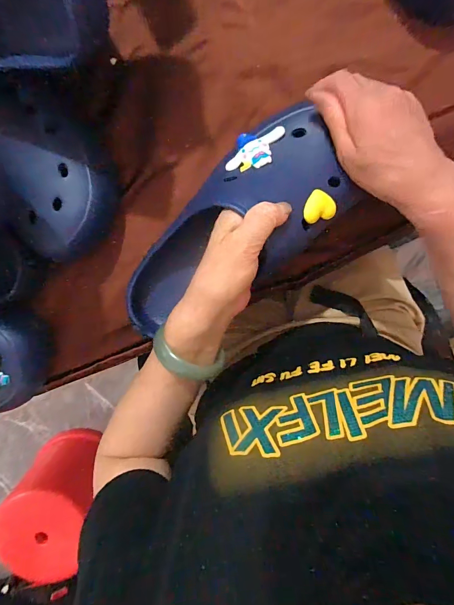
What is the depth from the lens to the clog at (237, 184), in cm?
31.9
